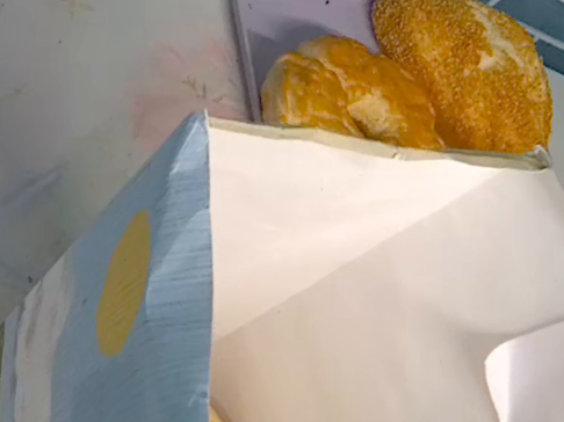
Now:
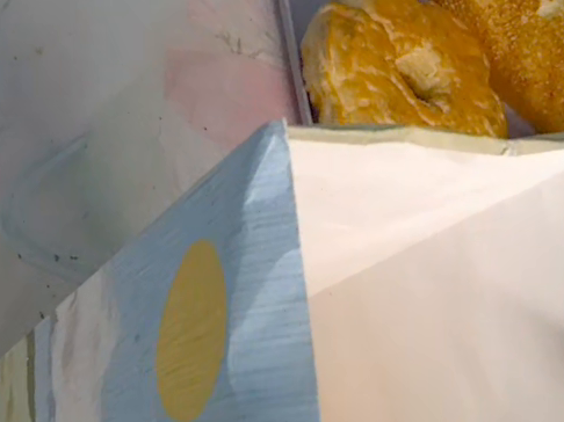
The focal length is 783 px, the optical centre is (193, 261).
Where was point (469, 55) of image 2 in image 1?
[416, 103]
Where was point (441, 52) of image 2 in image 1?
[390, 100]
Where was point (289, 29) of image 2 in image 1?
[251, 77]
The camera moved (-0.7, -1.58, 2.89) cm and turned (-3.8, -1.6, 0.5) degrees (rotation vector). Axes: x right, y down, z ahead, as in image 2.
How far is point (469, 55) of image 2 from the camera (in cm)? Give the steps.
Match in image 1: (416, 103)
Lens distortion: small, but non-square pixels can throw off triangulation
Depth by eye ≈ 47.7 cm
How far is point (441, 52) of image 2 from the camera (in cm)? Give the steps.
Match in image 1: (390, 100)
Lens distortion: small, but non-square pixels can throw off triangulation
Depth by eye ≈ 46.6 cm
